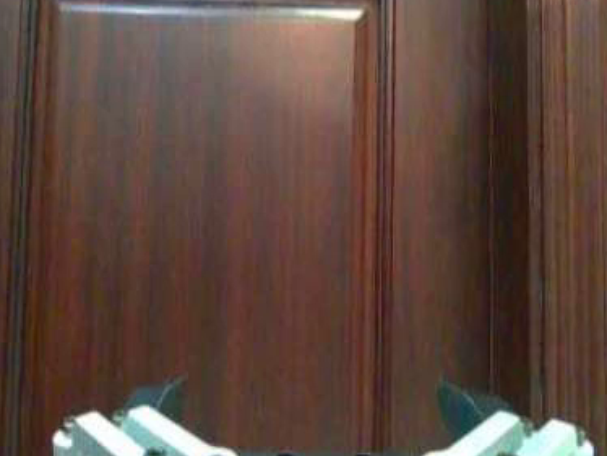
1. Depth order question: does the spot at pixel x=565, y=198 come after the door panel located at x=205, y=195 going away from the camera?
Nope
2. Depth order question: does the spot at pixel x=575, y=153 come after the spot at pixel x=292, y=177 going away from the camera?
Nope
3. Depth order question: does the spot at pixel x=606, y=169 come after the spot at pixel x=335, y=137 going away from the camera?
Nope
